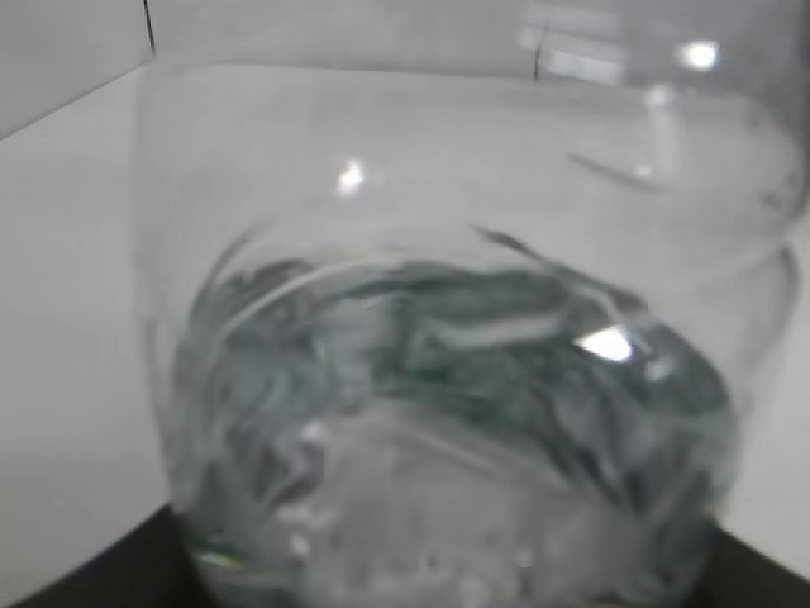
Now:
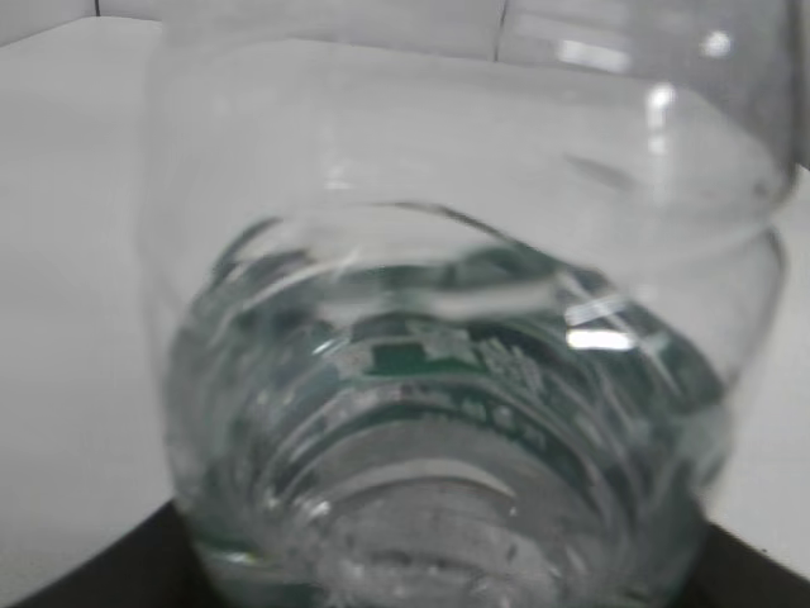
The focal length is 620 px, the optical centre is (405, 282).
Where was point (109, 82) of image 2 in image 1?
[170, 135]
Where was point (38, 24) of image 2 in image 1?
[101, 79]
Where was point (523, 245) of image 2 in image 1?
[572, 279]
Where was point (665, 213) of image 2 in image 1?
[716, 236]
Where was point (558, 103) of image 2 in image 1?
[602, 120]
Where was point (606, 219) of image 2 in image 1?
[656, 246]
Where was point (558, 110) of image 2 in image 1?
[602, 129]
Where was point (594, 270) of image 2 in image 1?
[645, 303]
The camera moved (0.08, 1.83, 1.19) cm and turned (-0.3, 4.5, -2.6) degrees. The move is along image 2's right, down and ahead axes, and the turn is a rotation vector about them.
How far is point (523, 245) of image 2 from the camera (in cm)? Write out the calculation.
In image 1: (572, 279)
Lens distortion: small
Corrected for the turn = (572, 279) rotated by (0.3, -4.5, 2.6) degrees = (521, 282)
Shift in y = 282 - 245 = 37 px
Pixels from centre = 282 - 282 = 0 px
Depth = (focal length · move down - pixels from centre · move ahead) / shift = (620 · 1.83 - 0 · 1.19) / 37 = (1134.6 - 0) / 37 = 1134.6 / 37 = 30.7 cm
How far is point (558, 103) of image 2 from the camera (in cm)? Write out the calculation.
In image 1: (602, 120)
Lens distortion: small
Corrected for the turn = (602, 120) rotated by (0.3, -4.5, 2.6) degrees = (557, 128)
Shift in y = 128 - 103 = 25 px
Pixels from centre = 128 - 282 = -154 px
Depth = (focal length · move down - pixels from centre · move ahead) / shift = (620 · 1.83 - (-154) · 1.19) / 25 = (1134.6 - (-183.26)) / 25 = 1317.86 / 25 = 52.7 cm
